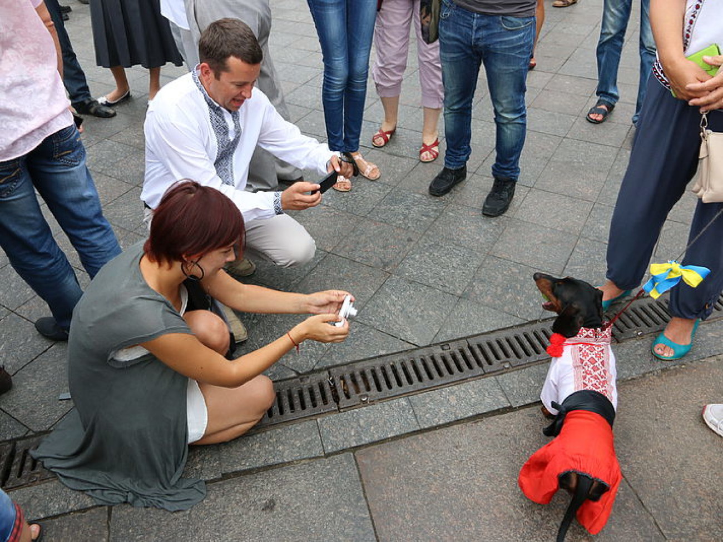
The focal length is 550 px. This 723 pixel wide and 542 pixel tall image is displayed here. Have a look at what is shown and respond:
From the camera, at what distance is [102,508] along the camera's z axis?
2148 mm

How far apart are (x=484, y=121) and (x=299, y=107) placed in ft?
5.51

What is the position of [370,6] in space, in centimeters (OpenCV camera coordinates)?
(6, -171, 353)

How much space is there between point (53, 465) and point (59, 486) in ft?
0.31

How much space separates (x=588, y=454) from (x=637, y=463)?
1.97 ft

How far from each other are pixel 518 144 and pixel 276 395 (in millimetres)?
2219

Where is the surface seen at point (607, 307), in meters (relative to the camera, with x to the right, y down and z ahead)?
(1.31, 0.19, 2.92)

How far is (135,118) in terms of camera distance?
4.98m

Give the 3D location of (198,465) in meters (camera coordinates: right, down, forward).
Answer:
(-0.68, 0.82, 2.29)

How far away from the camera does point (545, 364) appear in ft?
8.73

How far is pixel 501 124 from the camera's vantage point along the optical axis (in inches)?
137

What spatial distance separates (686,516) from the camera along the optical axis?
2053mm

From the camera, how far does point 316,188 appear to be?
2619 mm

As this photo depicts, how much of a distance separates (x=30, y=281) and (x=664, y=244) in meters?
3.47

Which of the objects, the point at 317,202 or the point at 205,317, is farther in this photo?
the point at 317,202

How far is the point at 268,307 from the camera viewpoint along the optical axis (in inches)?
93.9

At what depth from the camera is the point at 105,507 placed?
215 centimetres

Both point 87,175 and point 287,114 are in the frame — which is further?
point 287,114

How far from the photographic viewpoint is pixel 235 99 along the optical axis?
8.39 ft

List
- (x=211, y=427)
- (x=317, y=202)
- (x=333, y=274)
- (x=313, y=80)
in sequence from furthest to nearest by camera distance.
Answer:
(x=313, y=80) > (x=333, y=274) > (x=317, y=202) > (x=211, y=427)

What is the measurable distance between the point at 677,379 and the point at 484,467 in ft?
3.54

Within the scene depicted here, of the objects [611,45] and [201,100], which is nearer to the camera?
[201,100]

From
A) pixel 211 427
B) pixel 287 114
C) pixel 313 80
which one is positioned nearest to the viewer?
pixel 211 427
